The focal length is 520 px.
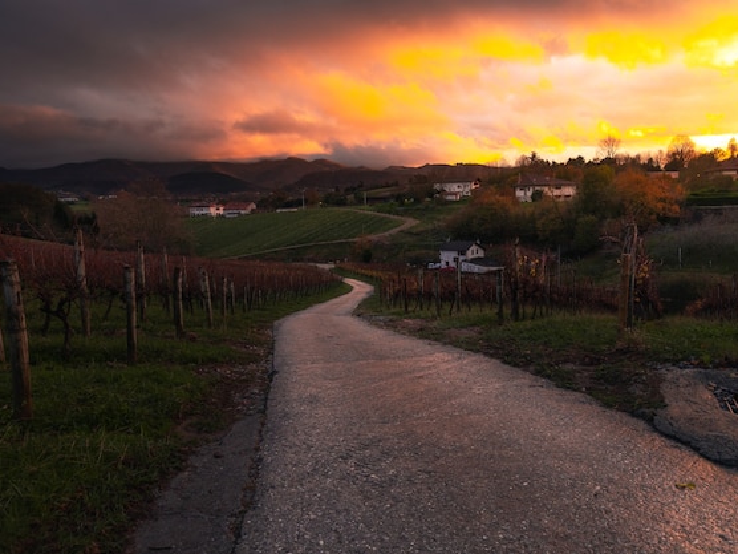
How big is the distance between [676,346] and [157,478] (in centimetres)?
920

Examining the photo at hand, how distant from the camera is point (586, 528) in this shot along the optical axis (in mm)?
4002

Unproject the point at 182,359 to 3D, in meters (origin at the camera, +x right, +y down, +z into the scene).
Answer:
(-3.70, 1.64, 10.36)

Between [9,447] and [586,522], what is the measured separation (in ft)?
17.6

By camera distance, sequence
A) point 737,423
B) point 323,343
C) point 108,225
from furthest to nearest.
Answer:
point 108,225
point 323,343
point 737,423

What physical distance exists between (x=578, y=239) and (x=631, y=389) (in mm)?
57680

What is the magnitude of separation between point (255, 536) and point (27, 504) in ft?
6.39

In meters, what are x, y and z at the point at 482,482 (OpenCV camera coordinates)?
(1.05, 1.91, 4.82)

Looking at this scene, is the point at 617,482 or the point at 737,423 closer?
the point at 617,482

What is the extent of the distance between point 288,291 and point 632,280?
2948 centimetres

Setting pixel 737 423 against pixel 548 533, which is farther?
pixel 737 423

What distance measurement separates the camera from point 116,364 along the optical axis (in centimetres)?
902

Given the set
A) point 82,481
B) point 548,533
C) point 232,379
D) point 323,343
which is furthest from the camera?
point 323,343

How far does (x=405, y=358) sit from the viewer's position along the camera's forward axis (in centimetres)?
1128

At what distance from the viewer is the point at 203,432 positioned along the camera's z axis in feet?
22.1

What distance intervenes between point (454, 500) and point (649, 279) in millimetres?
17680

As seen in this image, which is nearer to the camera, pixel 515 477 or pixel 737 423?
pixel 515 477

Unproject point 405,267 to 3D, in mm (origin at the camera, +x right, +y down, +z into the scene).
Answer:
(4924, -1237, 70089)

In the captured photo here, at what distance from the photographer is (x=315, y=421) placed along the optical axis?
6.82 m

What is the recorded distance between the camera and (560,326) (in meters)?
12.7

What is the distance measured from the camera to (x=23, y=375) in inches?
234

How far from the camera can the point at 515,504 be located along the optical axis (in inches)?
173

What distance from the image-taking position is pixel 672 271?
4564 cm
